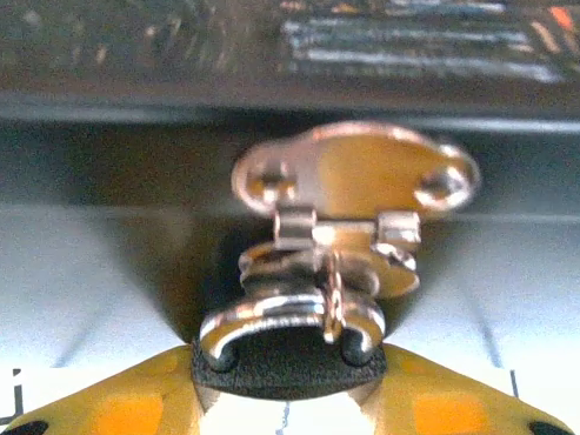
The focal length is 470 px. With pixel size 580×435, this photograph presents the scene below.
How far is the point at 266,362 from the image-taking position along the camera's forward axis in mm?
77

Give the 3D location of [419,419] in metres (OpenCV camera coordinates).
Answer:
(0.018, 0.029, 0.068)

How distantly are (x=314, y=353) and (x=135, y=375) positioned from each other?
0.030m

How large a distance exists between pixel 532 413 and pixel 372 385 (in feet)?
0.073

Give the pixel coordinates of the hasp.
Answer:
(358, 171)

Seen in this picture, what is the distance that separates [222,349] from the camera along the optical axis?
7.4 centimetres

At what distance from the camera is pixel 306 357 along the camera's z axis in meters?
0.077

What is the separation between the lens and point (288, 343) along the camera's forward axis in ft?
0.258

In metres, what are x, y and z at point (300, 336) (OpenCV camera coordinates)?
(0.002, 0.020, 0.079)

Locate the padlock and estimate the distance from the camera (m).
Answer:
[285,367], 0.076 m

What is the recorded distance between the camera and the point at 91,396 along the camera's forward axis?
0.229 feet

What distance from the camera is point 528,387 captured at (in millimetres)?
201

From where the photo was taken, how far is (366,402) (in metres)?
0.074

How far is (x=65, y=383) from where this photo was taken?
0.600ft

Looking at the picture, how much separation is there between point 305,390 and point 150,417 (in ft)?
0.079
